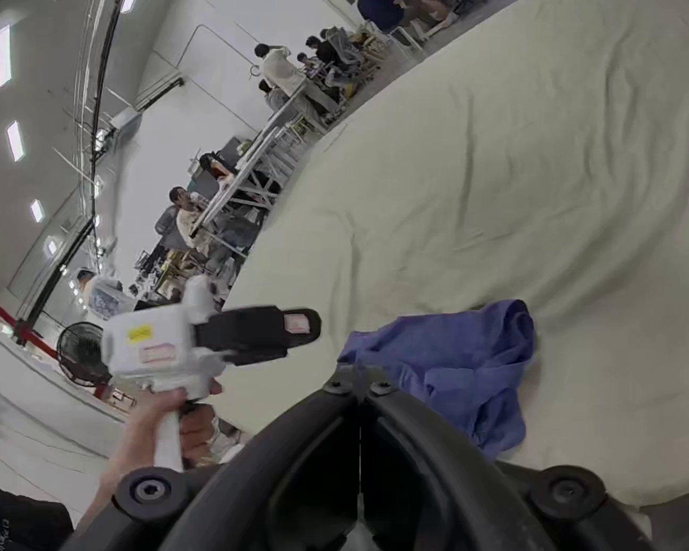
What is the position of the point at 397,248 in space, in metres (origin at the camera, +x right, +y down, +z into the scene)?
(0.099, -0.049, 0.550)

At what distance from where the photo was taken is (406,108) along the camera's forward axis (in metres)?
0.888

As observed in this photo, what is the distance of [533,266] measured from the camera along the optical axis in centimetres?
32.0

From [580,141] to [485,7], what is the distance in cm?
387.7

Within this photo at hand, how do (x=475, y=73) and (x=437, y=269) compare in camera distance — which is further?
(x=475, y=73)

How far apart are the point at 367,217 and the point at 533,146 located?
0.405 m

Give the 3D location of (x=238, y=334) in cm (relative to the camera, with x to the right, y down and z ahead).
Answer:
(-9.8, 5.7, 26.7)

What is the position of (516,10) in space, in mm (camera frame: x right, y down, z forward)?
(626, -938, 669)

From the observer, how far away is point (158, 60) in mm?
6382

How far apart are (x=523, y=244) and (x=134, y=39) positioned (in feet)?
31.001

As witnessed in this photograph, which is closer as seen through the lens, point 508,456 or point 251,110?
point 508,456

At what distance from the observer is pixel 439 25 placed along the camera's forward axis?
2.923 m

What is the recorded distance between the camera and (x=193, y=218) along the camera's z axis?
2587 mm

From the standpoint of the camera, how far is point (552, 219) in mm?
322

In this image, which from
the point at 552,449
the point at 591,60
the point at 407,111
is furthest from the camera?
the point at 407,111

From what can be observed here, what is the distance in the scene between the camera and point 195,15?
202.98 inches

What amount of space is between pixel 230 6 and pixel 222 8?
0.256 m

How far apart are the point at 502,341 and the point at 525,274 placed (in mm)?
101

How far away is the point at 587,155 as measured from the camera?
1.003ft

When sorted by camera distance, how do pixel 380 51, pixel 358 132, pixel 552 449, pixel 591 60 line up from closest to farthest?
pixel 552 449 < pixel 591 60 < pixel 358 132 < pixel 380 51

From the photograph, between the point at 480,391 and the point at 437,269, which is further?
the point at 437,269

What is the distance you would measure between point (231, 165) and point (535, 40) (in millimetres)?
2779

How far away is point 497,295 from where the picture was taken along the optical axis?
343mm
